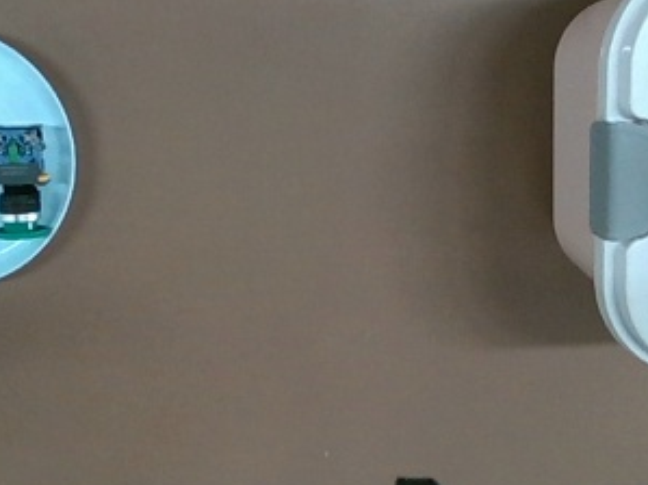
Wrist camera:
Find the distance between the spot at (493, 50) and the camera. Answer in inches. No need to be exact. 24
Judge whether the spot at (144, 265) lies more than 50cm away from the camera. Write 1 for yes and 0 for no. 1
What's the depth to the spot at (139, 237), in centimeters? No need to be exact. 60
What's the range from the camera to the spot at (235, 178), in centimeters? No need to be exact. 60
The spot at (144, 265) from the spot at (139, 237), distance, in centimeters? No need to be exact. 2
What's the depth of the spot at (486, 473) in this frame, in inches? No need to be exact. 27
